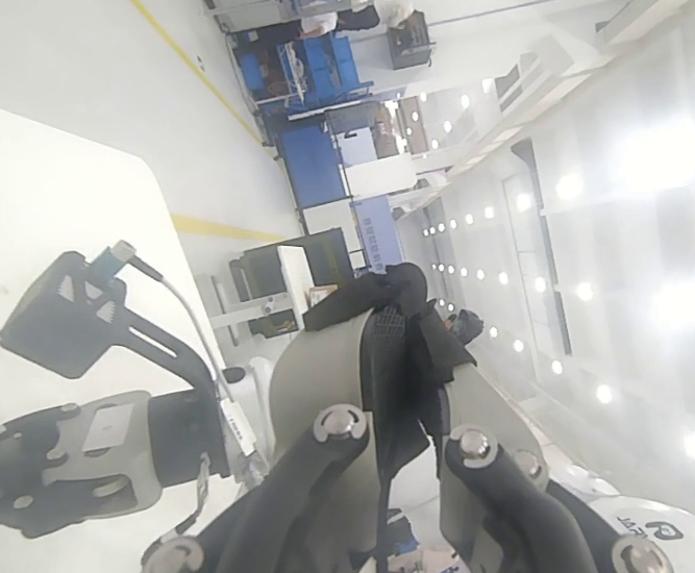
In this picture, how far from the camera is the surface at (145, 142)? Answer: About 2.805 m.
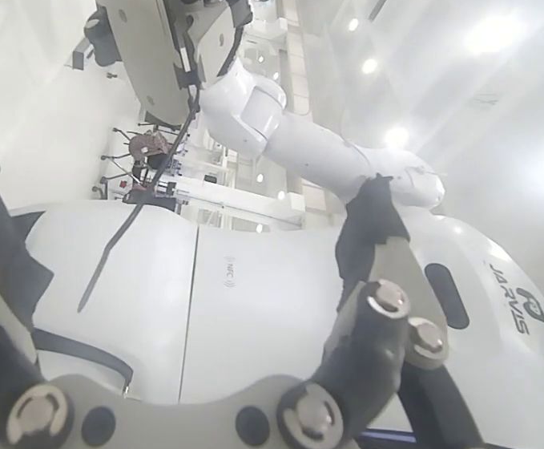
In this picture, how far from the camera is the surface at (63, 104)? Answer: About 2.184 m.
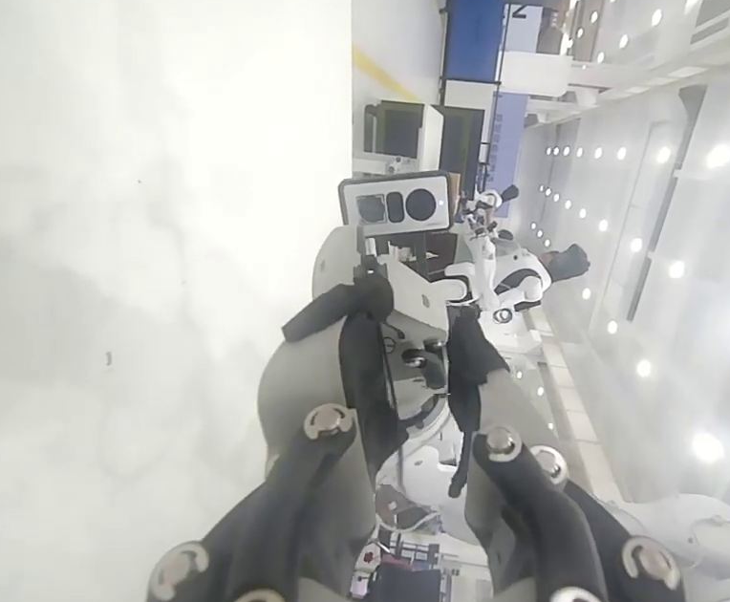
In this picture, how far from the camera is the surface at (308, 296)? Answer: About 0.575 m.
